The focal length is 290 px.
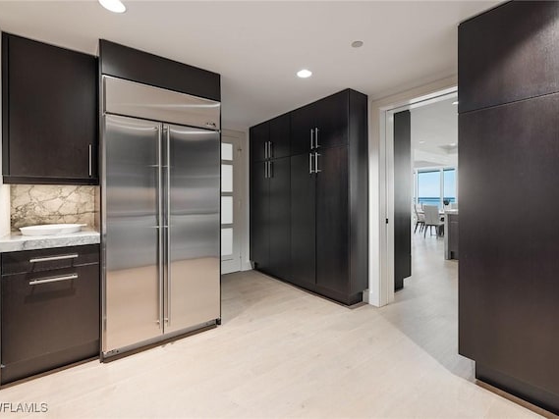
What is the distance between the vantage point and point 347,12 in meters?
1.82

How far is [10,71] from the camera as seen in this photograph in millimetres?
2170

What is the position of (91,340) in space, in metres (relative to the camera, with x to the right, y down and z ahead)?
(-1.43, 1.00, 2.29)

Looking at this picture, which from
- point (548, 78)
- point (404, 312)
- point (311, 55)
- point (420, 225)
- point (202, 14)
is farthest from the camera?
point (420, 225)

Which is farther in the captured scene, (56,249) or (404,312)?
(404,312)

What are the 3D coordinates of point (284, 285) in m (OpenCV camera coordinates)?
(0.08, 1.09, 4.16)

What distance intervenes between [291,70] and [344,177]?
4.01 ft

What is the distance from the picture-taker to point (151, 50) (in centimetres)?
238

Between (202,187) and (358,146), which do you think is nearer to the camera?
(202,187)

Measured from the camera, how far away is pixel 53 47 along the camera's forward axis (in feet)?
7.58

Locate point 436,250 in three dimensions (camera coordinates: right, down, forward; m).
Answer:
(3.74, 0.98, 6.67)

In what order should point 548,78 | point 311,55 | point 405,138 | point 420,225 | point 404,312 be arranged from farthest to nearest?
point 420,225
point 405,138
point 404,312
point 311,55
point 548,78

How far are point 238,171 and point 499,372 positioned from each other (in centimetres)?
416

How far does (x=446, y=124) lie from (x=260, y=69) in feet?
14.2

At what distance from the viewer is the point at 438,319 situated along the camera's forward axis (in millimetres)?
2915

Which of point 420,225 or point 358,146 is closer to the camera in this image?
point 358,146

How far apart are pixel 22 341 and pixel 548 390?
10.8 feet

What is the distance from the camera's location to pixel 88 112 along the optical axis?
2422 millimetres

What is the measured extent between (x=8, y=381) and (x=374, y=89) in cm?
394

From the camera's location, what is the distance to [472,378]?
1.93 metres

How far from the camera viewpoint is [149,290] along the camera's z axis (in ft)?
8.03

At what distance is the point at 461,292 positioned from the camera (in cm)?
192

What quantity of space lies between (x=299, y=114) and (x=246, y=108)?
2.36ft
